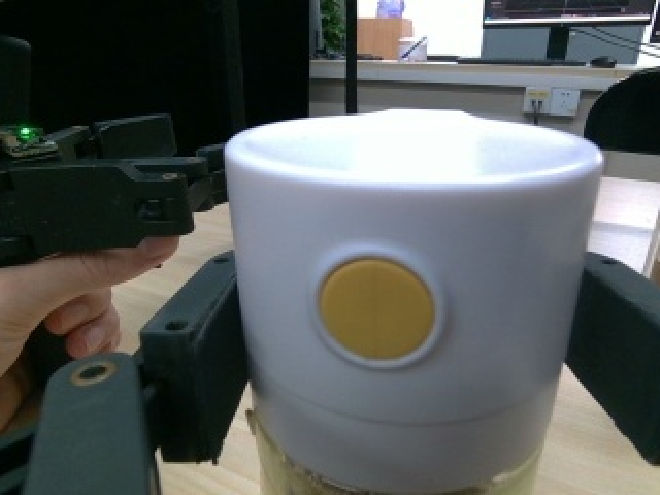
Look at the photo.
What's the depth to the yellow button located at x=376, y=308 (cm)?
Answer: about 5.9 centimeters
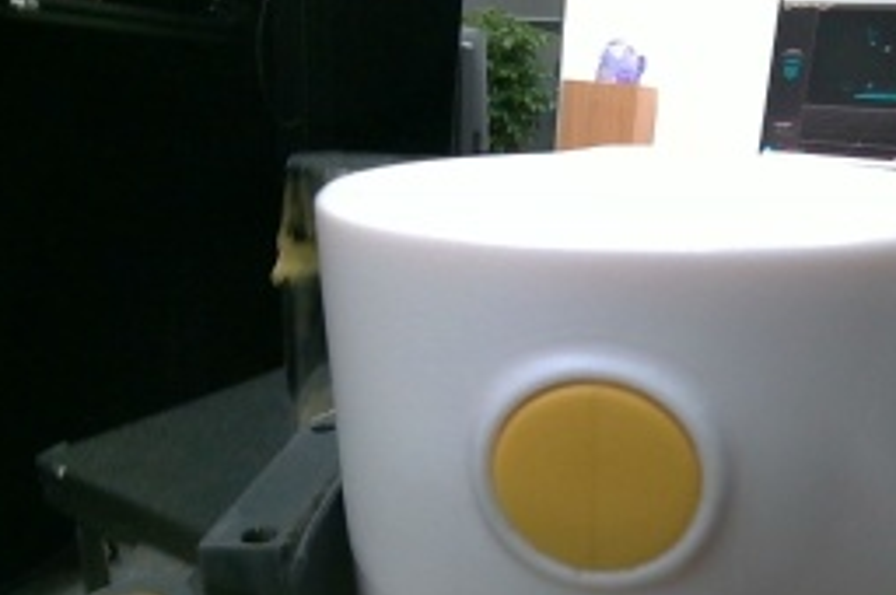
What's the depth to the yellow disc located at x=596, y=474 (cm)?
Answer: about 5.6 centimeters
